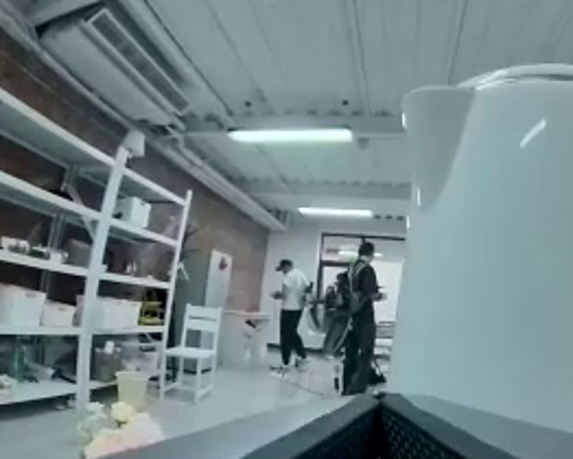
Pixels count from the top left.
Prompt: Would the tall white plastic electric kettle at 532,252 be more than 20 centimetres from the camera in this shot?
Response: no

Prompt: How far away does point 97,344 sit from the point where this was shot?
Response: 261 centimetres

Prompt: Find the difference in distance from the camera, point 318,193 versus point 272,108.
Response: 181 centimetres

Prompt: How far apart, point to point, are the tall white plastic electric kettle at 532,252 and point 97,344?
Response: 313 centimetres

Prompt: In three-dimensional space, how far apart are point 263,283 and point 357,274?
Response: 354 centimetres

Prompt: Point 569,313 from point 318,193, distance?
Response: 528 centimetres

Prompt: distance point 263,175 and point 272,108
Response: 207 centimetres

